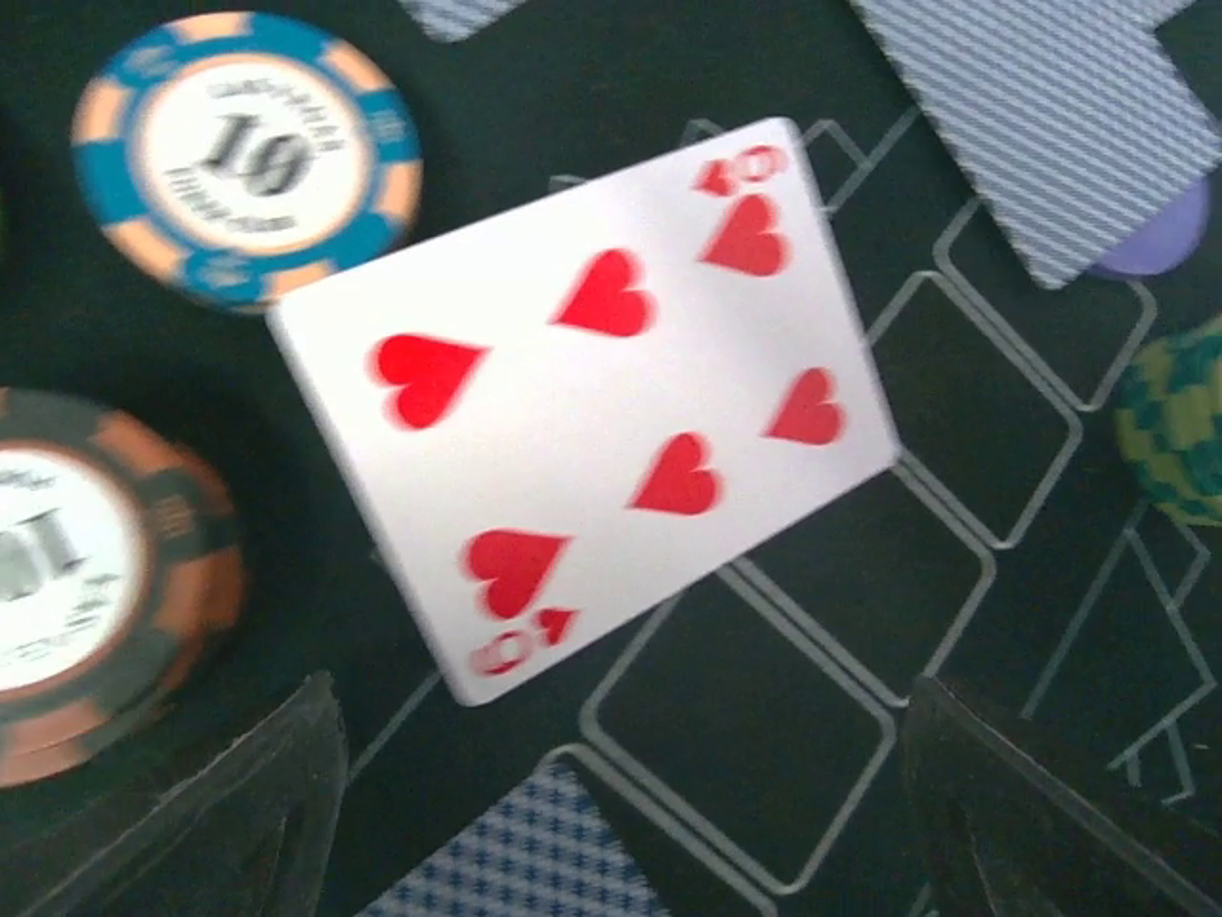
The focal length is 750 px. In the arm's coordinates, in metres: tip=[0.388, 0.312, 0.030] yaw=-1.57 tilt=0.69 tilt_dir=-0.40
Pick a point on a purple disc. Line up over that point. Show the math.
Purple disc: at (1159, 247)
Where the gripper would land: (588, 701)
Error right in the image ≈ 0.119 m
Error up in the image ≈ 0.086 m
Image right, in the arm's axes = (cos(yaw), sin(yaw)) = (cos(-1.57), sin(-1.57)) = (0.001, -1.000)
Image up, in the arm's axes = (-sin(yaw), cos(yaw)) = (1.000, 0.001)
Move = error right · image right + error up · image up = 0.119 · (0.001, -1.000) + 0.086 · (1.000, 0.001) = (0.086, -0.119) m
Goal = tip + move = (0.388, 0.312) + (0.086, -0.119) = (0.474, 0.193) m
Distance to move = √(0.086² + (-0.119)²) = 0.147 m
Already lined up (within 0.02 m)? 0.147 ≥ 0.02, so no
